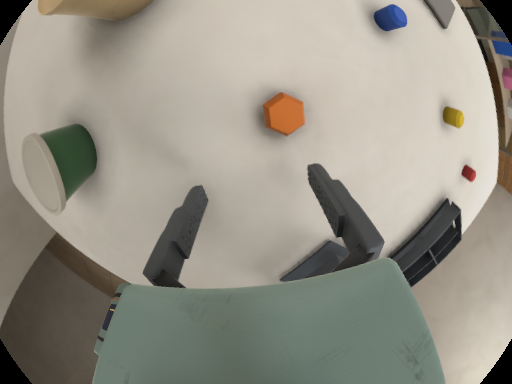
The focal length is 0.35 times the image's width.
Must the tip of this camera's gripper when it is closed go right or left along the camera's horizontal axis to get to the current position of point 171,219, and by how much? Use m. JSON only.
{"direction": "left", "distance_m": 0.051}

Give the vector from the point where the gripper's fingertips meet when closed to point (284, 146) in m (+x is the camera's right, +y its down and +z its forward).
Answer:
(0.026, -0.034, 0.020)

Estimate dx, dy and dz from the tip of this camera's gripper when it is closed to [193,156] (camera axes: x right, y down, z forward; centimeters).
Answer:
(-5.9, -2.7, 2.4)

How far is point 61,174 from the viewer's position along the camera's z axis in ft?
0.308

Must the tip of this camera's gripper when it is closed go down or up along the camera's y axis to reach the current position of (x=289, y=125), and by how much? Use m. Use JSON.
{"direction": "up", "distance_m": 0.043}

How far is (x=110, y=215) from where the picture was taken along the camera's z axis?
0.198 m

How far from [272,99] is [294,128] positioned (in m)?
0.028

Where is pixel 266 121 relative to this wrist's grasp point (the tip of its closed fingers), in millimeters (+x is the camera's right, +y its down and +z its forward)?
(8, -47, -6)

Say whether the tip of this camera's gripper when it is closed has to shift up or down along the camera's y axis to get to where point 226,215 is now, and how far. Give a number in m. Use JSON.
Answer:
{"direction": "down", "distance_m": 0.033}

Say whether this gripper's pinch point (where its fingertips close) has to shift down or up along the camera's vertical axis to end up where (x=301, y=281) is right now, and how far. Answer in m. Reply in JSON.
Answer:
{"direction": "down", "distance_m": 0.028}

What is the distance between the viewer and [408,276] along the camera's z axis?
0.814ft

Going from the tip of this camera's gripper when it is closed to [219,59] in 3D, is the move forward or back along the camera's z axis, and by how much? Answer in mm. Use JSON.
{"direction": "back", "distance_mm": 21}

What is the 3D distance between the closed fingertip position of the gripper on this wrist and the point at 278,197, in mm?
56

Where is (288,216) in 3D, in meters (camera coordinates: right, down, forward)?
(0.037, 0.028, 0.197)

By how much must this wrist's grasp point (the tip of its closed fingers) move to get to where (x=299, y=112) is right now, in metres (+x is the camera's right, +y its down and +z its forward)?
(0.032, -0.052, -0.016)

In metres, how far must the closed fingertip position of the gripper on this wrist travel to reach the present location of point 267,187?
0.044

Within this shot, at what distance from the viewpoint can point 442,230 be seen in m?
0.173

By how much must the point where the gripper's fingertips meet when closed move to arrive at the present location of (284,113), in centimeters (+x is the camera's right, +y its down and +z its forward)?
(2.1, -5.0, -1.5)

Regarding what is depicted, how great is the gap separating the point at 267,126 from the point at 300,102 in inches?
1.25

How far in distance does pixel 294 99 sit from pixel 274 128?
0.027 meters
